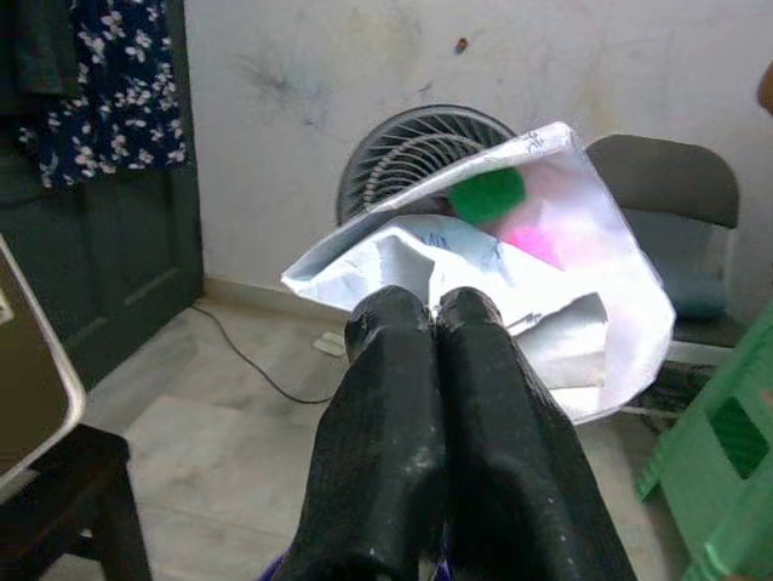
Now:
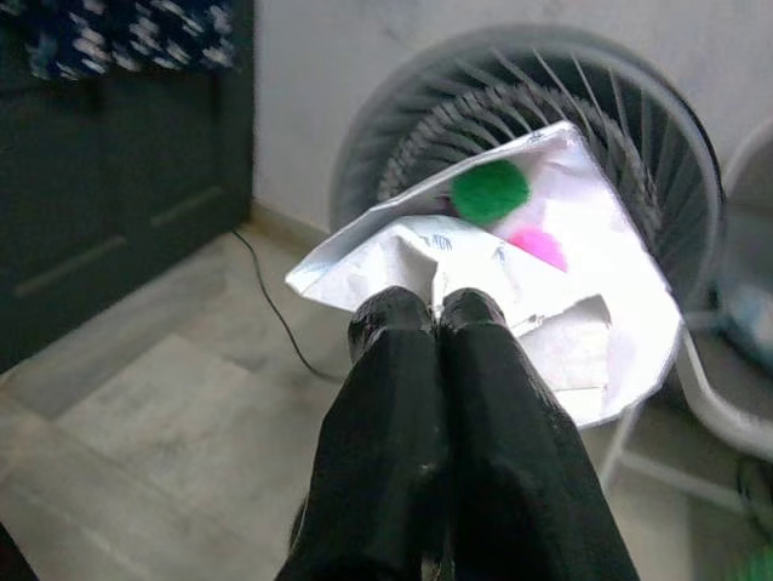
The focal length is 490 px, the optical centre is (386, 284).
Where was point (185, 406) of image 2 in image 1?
[192, 447]
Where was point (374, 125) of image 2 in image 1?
[358, 162]
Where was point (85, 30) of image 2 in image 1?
[84, 148]
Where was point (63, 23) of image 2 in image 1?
[68, 145]
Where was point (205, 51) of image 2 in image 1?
[169, 154]
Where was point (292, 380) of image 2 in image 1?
[278, 410]
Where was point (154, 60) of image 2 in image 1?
[129, 166]
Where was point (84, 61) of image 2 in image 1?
[82, 170]
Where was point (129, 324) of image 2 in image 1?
[119, 394]
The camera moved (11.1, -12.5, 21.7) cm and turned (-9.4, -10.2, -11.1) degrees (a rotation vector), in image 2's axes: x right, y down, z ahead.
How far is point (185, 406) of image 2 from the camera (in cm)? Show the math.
In image 1: (192, 447)
Lens distortion: small
Without the rotation = (192, 447) rotated by (9.4, 10.2, 11.1) degrees = (274, 327)
Shift in x = 274 - 185 = 89 px
Pixels from centre = 274 - 386 = -112 px
Depth = (focal length * move right - pixels from centre * move ahead) / shift = (490 * 11.1 - (-112) * 21.7) / 89 = (5439 - (-2430.4)) / 89 = 7869.4 / 89 = 88.4 cm
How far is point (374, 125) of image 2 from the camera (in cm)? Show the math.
In image 1: (358, 162)
Lens distortion: small
Without the rotation = (358, 162) rotated by (9.4, 10.2, 11.1) degrees = (480, 76)
Shift in x = 480 - 374 = 106 px
Pixels from centre = 480 - 386 = 94 px
Depth = (focal length * move right - pixels from centre * move ahead) / shift = (490 * 11.1 - 94 * 21.7) / 106 = (5439 - 2039.8) / 106 = 3399.2 / 106 = 32.1 cm
